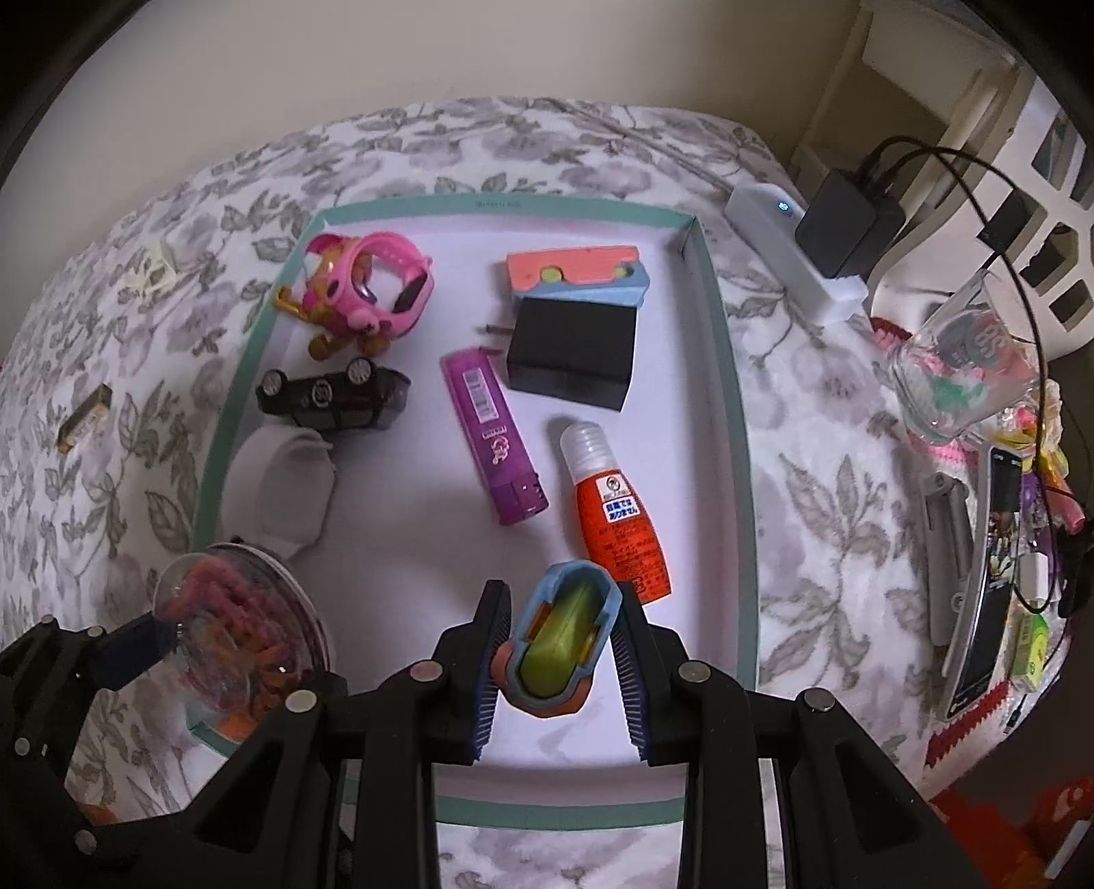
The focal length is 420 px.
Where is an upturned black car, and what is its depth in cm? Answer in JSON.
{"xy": [336, 401], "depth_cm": 15.0}
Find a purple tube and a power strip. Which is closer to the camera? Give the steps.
Purple tube: at (493, 438), depth ≈ 16.7 cm
Power strip: at (794, 254), depth ≈ 20.6 cm
Depths: 16.7 < 20.6
Closer: purple tube
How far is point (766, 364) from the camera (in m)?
0.20
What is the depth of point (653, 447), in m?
0.18
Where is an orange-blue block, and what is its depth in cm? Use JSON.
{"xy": [578, 274], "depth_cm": 18.6}
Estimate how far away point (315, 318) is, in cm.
15.1
